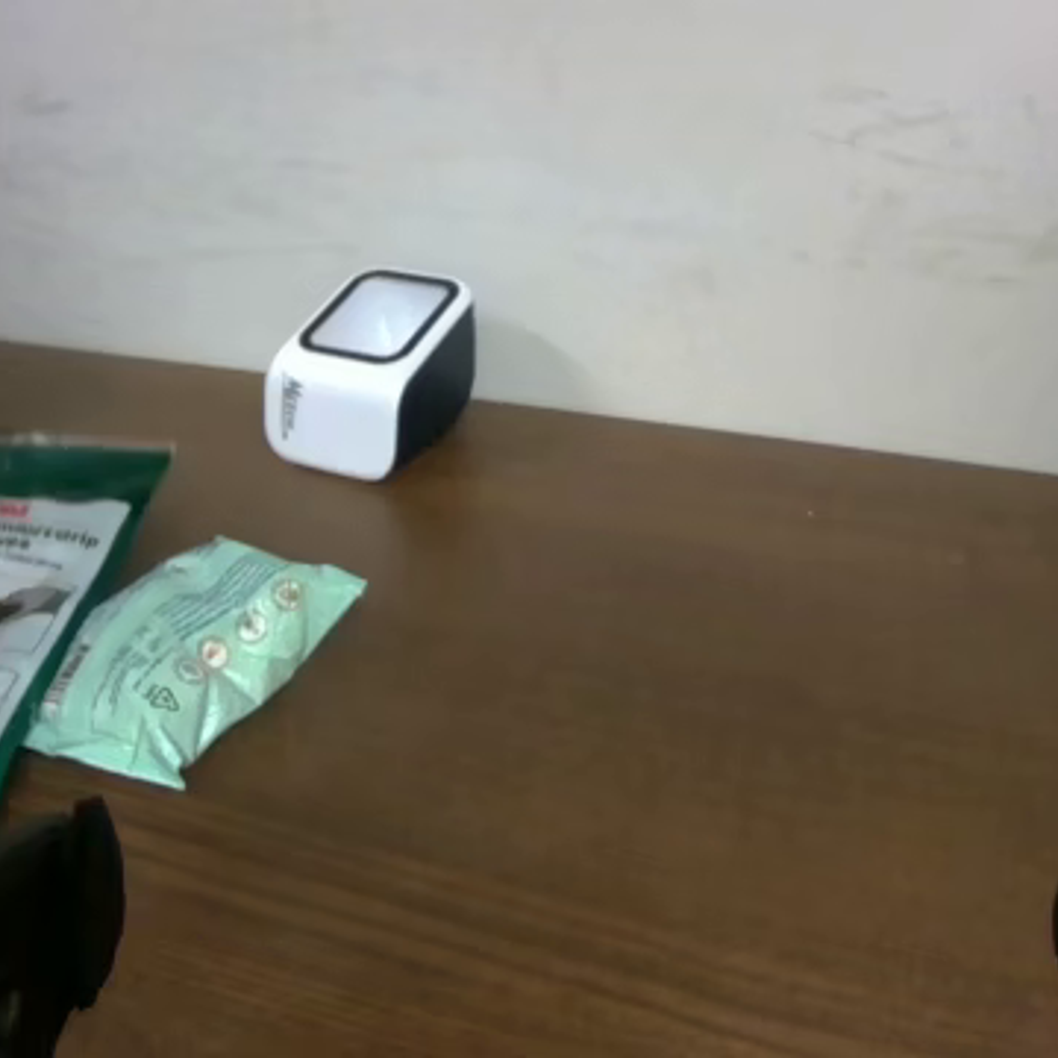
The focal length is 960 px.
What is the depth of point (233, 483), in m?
0.541
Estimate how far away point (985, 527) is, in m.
0.527
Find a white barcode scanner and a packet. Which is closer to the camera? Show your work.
White barcode scanner: pixel (374, 368), depth ≈ 52.7 cm
Packet: pixel (198, 642), depth ≈ 33.9 cm
Compare the depths: 33.9 < 52.7
Closer: packet
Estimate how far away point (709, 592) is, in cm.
45.9
